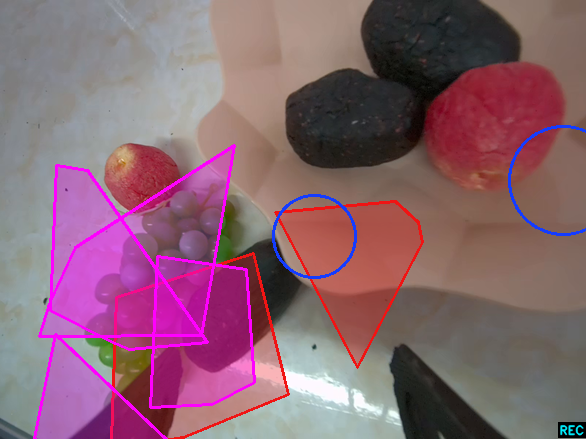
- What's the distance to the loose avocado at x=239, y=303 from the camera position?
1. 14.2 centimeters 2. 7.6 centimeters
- 1.
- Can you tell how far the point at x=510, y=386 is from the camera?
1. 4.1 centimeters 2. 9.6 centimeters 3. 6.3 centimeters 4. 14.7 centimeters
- 4.
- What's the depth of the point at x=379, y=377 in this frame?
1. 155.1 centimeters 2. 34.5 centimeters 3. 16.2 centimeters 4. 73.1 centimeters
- 3.
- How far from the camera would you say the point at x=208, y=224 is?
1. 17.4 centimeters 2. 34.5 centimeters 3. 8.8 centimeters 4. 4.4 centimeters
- 1.
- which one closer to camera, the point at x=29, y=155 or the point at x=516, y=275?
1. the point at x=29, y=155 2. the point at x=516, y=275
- 2.
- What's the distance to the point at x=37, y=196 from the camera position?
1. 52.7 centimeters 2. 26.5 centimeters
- 2.
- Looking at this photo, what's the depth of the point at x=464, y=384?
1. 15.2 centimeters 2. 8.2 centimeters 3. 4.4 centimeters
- 1.
